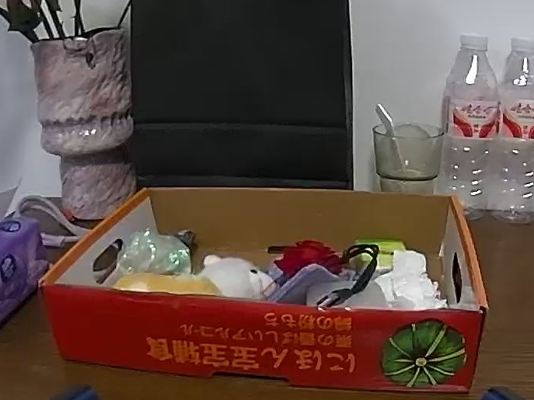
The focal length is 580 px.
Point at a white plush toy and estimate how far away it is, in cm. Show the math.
Position in the image: (239, 275)
Edge pixels: (200, 273), (269, 281)
Apparent size = √((269 − 200)² + (281 − 273)²) = 69 px
Actual size ≈ 5.9 cm
Depth = focal length × actual size ÷ apparent size = 580 × 5.9 ÷ 69 = 49.6 cm
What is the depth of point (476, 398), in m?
0.402
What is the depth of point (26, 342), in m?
0.482
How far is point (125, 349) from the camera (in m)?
0.433
